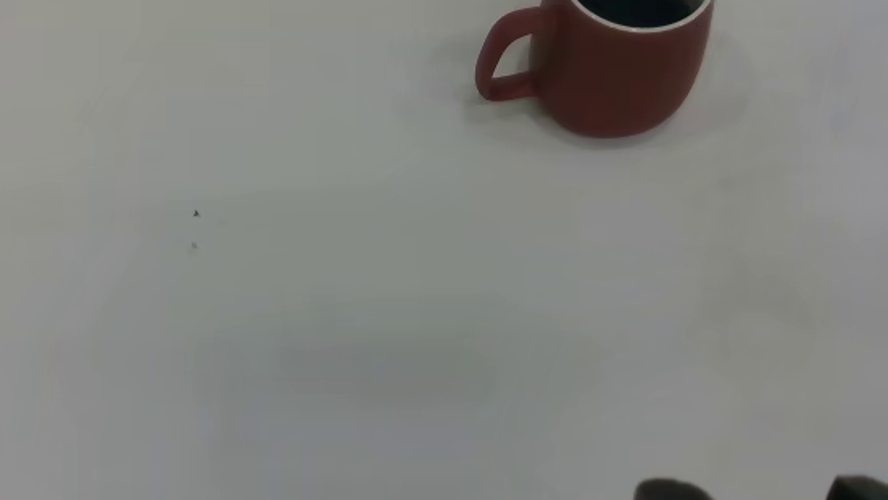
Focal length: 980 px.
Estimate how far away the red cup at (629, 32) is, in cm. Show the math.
Physical span: about 8.9 cm
Endpoints: (542, 0), (701, 59)
Apparent span = sqrt((701 - 542)^2 + (59 - 0)^2) = 170 px
Depth = focal length * physical span / apparent span = 980 * 8.9 / 170 = 51.3 cm
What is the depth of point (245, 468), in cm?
47.5
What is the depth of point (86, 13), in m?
0.614
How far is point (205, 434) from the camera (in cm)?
48.3
